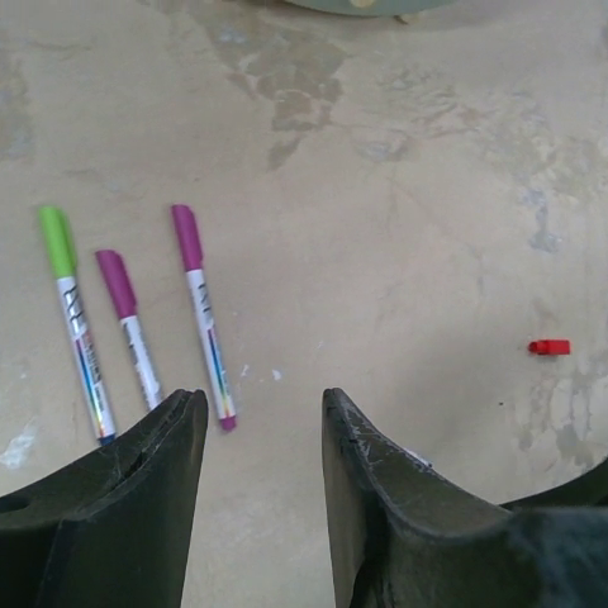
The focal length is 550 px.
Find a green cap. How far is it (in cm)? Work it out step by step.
Pixel: (52, 218)
Opposite edges: (50, 205), (67, 277)
Size in pixels = √((67 - 50)² + (277 - 205)²) = 74 px
True size ≈ 4.2 cm
Distance from the camera = focal length × true size / size in pixels = 550 × 4.2 / 74 = 31.2 cm
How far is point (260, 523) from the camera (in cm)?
34.1
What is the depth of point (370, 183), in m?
0.41
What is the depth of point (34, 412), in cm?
30.0
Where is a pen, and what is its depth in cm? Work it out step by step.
Pixel: (180, 209)
Opposite edges: (180, 204), (230, 430)
Size in pixels = √((230 - 180)² + (430 - 204)²) = 231 px
True size ≈ 14.3 cm
Distance from the camera = focal length × true size / size in pixels = 550 × 14.3 / 231 = 34.0 cm
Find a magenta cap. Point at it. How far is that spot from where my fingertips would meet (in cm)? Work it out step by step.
Where the fingertips would meet: pixel (263, 398), depth ≈ 14.8 cm
Magenta cap: pixel (113, 269), depth ≈ 31.6 cm
Forward = object depth - fingertip depth = 31.6 - 14.8 = 16.8 cm
Right of the fingertips ≈ -9.5 cm
Down from the fingertips ≈ -4.7 cm
Straight-line distance = √(forward² + right² + down²) = √(16.8² + (-9.5)² + (-4.7)²) = 19.9 cm
